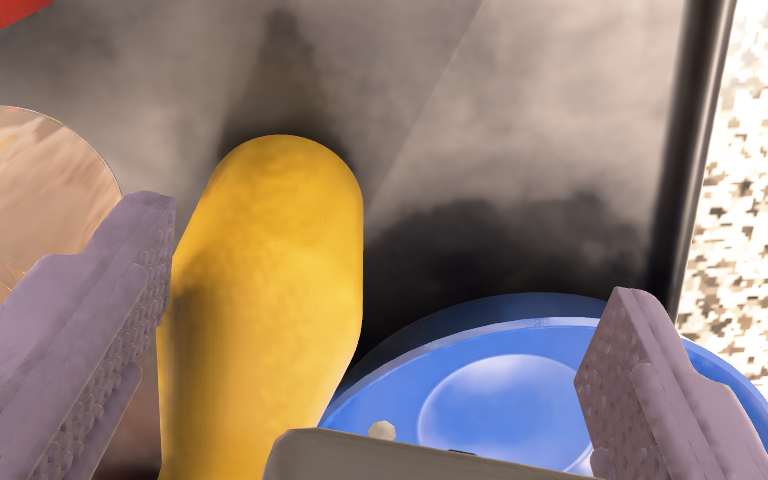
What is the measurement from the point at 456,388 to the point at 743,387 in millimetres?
103

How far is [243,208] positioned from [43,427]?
0.093m

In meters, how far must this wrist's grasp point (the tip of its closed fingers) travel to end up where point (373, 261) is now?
0.101

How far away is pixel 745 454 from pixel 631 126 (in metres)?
0.144

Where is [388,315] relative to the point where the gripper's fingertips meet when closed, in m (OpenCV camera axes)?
(0.001, 0.017, 0.112)

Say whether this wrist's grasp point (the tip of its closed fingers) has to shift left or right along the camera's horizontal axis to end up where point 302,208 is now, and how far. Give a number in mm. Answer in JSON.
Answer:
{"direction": "left", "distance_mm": 22}

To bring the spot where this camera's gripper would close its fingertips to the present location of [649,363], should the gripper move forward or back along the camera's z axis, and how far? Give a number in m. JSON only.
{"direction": "back", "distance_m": 0.027}

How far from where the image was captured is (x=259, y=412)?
0.134m

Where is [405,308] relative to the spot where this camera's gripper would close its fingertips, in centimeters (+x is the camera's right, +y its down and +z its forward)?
(0.7, 1.4, 11.1)

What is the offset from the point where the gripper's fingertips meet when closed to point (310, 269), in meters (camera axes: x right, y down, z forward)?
(-0.018, -0.005, 0.006)

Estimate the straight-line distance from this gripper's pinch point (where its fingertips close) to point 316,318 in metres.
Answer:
0.017

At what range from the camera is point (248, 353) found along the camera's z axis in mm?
142

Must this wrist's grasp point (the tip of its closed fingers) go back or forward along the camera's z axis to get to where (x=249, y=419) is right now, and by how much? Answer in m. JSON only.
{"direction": "back", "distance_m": 0.025}

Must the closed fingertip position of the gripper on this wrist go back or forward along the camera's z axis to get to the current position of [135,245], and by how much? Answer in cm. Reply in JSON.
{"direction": "back", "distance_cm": 2.9}

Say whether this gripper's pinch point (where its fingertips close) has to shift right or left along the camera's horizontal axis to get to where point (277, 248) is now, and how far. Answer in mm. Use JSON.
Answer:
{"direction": "left", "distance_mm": 25}

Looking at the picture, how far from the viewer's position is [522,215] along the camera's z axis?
0.822 feet

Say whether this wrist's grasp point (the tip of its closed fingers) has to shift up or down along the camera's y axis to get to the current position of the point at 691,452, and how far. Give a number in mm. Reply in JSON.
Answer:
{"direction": "down", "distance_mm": 21}

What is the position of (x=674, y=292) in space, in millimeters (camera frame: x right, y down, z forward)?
(105, 19, 256)

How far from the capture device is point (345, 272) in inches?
6.86

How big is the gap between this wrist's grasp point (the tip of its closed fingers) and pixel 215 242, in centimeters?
4.3
